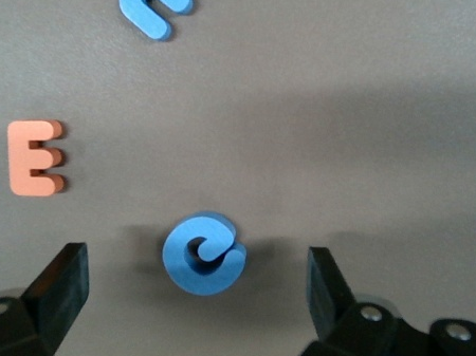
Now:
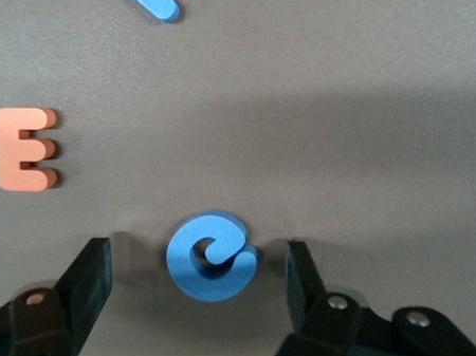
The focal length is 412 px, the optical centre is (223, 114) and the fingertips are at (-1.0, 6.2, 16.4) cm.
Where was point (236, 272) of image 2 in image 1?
[226, 268]
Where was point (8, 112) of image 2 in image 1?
[19, 125]
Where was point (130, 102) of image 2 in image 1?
[128, 114]
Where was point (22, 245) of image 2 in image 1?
[34, 244]
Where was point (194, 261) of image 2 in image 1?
[188, 258]
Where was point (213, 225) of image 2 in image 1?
[204, 226]
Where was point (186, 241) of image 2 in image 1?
[180, 240]
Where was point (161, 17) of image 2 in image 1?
[154, 37]
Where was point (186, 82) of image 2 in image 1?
[179, 95]
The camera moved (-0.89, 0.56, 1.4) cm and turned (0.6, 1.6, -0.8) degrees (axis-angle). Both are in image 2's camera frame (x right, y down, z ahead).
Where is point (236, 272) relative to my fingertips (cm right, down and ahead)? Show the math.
In image 1: (226, 268)
Lens distortion: small
Corrected for the turn = (226, 268) rotated by (-0.6, -1.6, 0.8) degrees = (212, 273)
Parallax in x = 212 − 236 = -24 px
Pixels from centre = 212 − 223 = -11 px
Depth = (focal length × move right − pixels from centre × move ahead) ÷ parallax = (412 × (-0.89) − (-11) × 1.4) ÷ (-24) = (-366.68 − (-15.4)) ÷ (-24) = -351.28 ÷ (-24) = 14.6 cm
Right of the camera = (x − centre x) × depth ÷ focal length = (236 − 223) × 14.6 ÷ 412 = 0.5 cm
Down from the camera = (y − centre y) × depth ÷ focal length = (272 − 114) × 14.6 ÷ 412 = 5.6 cm
From the fingertips = (right, down, depth) − fingertips = (0.5, 5.6, 14.6) − (-1.0, 6.2, 16.4) = (1.5, -0.6, -1.8) cm
Between the fingers? yes
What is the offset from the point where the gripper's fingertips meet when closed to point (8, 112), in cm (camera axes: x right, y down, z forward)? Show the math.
In image 1: (19, 125)
Lens distortion: small
Corrected for the turn = (19, 125) rotated by (-0.6, -1.6, 0.8) degrees = (4, 127)
Parallax in y = 127 − 112 = 15 px
Pixels from centre = 127 − 114 = 13 px
Depth = (focal length × move down − pixels from centre × move ahead) ÷ parallax = (412 × 0.56 − 13 × 1.4) ÷ 15 = (230.72 − 18.2) ÷ 15 = 212.52 ÷ 15 = 14.2 cm
Right of the camera = (x − centre x) × depth ÷ focal length = (8 − 223) × 14.2 ÷ 412 = -7.4 cm
Down from the camera = (y − centre y) × depth ÷ focal length = (112 − 114) × 14.2 ÷ 412 = -0.1 cm
From the fingertips = (right, down, depth) − fingertips = (-7.4, -0.1, 14.2) − (-1.0, 6.2, 16.4) = (-6.4, -6.3, -2.2) cm
Between the fingers? no
